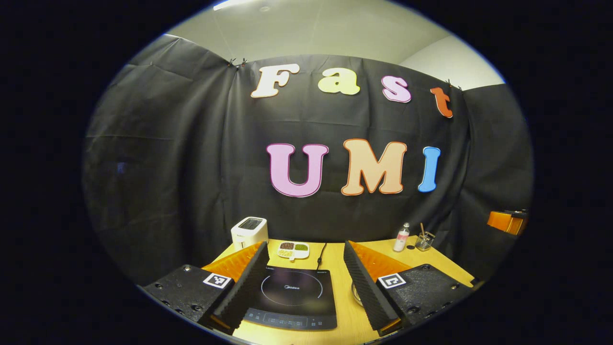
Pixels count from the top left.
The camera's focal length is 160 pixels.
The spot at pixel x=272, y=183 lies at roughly 739 millimetres from the camera.
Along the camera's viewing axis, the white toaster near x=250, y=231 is 572 millimetres out.
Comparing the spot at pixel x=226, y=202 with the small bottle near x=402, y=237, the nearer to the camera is the small bottle near x=402, y=237.
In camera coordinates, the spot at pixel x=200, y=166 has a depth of 625 millimetres.
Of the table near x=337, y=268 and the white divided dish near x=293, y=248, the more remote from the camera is the white divided dish.
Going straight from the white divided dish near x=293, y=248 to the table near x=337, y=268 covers 246 millimetres.
